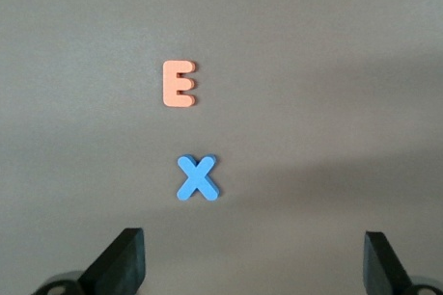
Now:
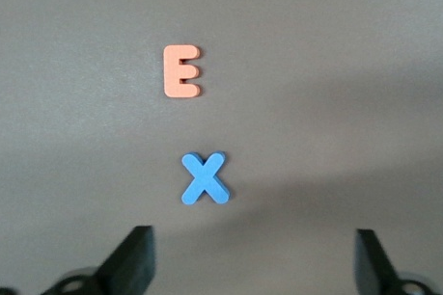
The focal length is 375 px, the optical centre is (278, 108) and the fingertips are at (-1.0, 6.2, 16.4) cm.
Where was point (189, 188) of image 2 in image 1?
[183, 186]
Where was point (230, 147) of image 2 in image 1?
[221, 151]
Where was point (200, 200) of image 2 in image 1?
[192, 196]
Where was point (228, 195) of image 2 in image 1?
[217, 193]
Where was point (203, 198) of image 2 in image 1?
[195, 195]
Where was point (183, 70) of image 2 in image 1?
[180, 83]
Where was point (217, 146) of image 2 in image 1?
[210, 149]
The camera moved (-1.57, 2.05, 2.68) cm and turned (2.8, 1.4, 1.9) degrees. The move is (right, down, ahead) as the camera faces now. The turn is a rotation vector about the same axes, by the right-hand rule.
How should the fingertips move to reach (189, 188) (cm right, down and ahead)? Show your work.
Same point in image 1: (183, 186)
Lens distortion: small
Without the rotation = (183, 186) rotated by (-2.8, -1.4, -1.9) degrees = (175, 209)
Shift in y = 209 - 188 = 21 px
Pixels from centre = 209 - 108 = 101 px
Depth = (focal length × move down - pixels from centre × move ahead) / shift = (375 × 2.05 - 101 × 2.68) / 21 = (768.75 - 270.68) / 21 = 498.07 / 21 = 23.7 cm
Right of the camera = (x - centre x) × depth / focal length = (189 - 278) × 23.7 / 375 = -5.6 cm
Down from the camera = (y - centre y) × depth / focal length = (188 - 108) × 23.7 / 375 = 5.1 cm
From the fingertips = (right, down, depth) - fingertips = (-5.6, 5.1, 23.7) - (-1.0, 6.2, 16.4) = (-4.6, -1.1, 7.3) cm
Would the fingertips close on that exact spot? no
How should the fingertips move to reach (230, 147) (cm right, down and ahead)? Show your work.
Same point in image 1: (221, 151)
Lens distortion: small
Without the rotation = (221, 151) rotated by (-2.8, -1.4, -1.9) degrees = (213, 172)
Shift in y = 172 - 147 = 25 px
Pixels from centre = 172 - 108 = 64 px
Depth = (focal length × move down - pixels from centre × move ahead) / shift = (375 × 2.05 - 64 × 2.68) / 25 = (768.75 - 171.52) / 25 = 597.23 / 25 = 23.9 cm
Right of the camera = (x - centre x) × depth / focal length = (230 - 278) × 23.9 / 375 = -3.1 cm
Down from the camera = (y - centre y) × depth / focal length = (147 - 108) × 23.9 / 375 = 2.5 cm
From the fingertips = (right, down, depth) - fingertips = (-3.1, 2.5, 23.9) - (-1.0, 6.2, 16.4) = (-2.1, -3.7, 7.5) cm
Would the fingertips close on that exact spot? no
